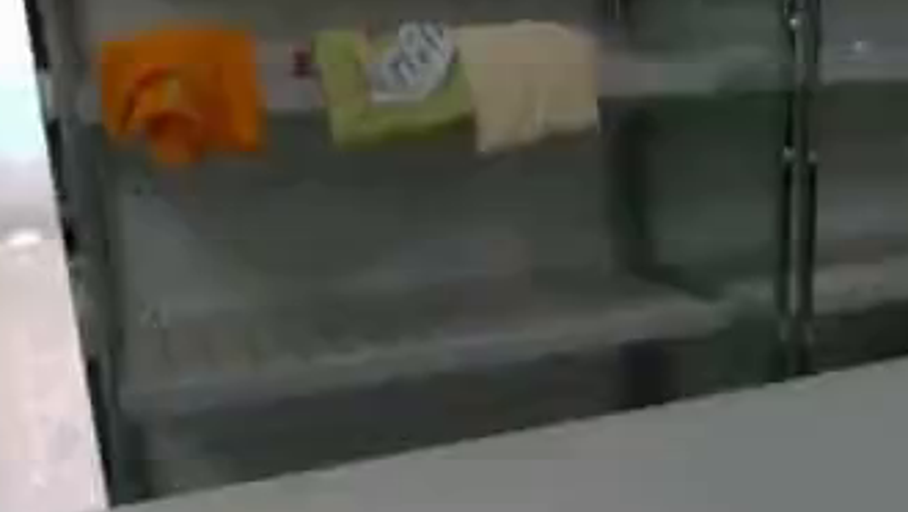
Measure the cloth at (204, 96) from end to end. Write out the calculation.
Real span ≈ 17.9 cm
Endpoints: (103, 96), (260, 96)
Apparent span = 260 - 103 = 157 px
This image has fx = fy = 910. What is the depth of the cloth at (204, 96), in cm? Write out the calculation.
Depth = focal length * real span / apparent span = 910 * 17.9 / 157 = 103.8 cm
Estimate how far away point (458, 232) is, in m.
1.63
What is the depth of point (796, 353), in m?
1.37
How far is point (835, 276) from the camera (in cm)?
157.5
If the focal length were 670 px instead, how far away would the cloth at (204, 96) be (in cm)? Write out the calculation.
Depth = focal length * real span / apparent span = 670 * 17.9 / 157 = 76.4 cm
